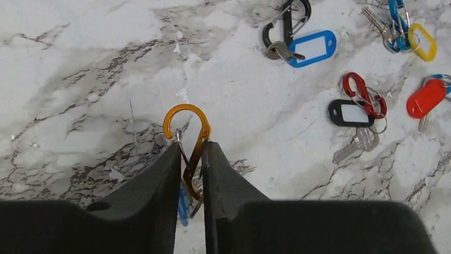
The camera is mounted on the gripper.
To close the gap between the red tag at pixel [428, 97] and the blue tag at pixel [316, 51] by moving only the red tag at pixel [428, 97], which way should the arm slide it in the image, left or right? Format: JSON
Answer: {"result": "left"}
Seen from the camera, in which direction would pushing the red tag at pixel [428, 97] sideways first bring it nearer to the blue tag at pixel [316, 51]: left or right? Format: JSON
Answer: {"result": "left"}
